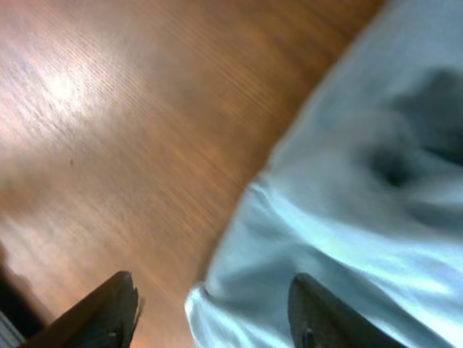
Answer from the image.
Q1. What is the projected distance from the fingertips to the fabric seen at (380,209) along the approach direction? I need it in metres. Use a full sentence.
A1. The remaining forward travel before the fingers are even with the fabric seen at (380,209) is 0.028 m.

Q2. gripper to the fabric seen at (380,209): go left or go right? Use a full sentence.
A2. Measured against the claw, the fabric seen at (380,209) lies right.

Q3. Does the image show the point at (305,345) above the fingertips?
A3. No.

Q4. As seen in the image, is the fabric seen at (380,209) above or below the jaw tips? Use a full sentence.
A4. In the image, the fabric seen at (380,209) is above the jaw tips.

